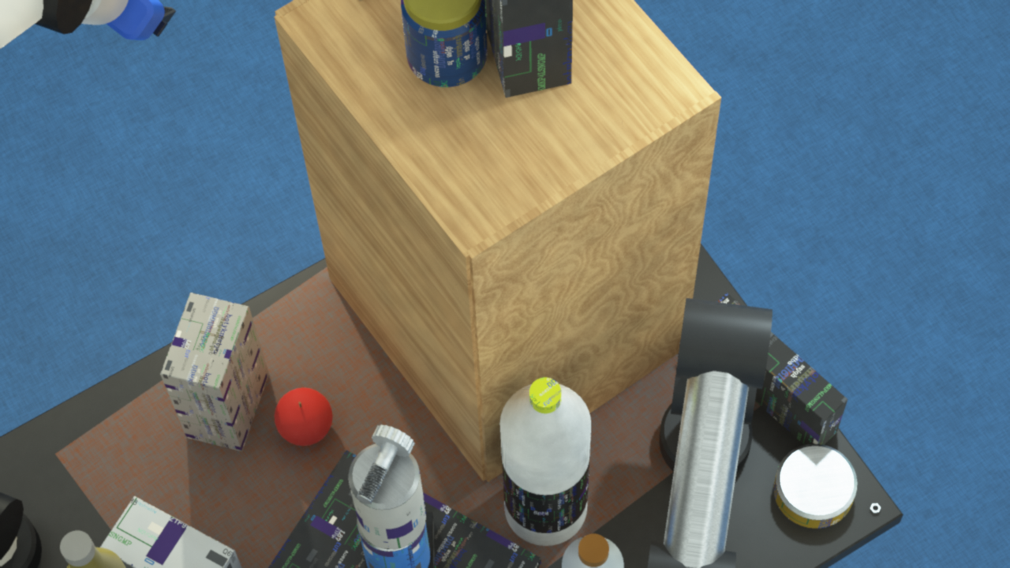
- Checking: how far is the bottle seen at column 545, row 461 from my camera right now, in centimeters? Roughly is fine.
- 202cm
- which one is more distant the can seen at column 815, row 486 or point column 892, row 369
- Point column 892, row 369
- Say the depth of the bolt seen at column 383, row 458. (Unit: centimeters) Roughly is fine.
- 193cm
- What distance separates the box seen at column 215, row 371 from the camera, in centimeters? Roughly is fine.
- 214cm
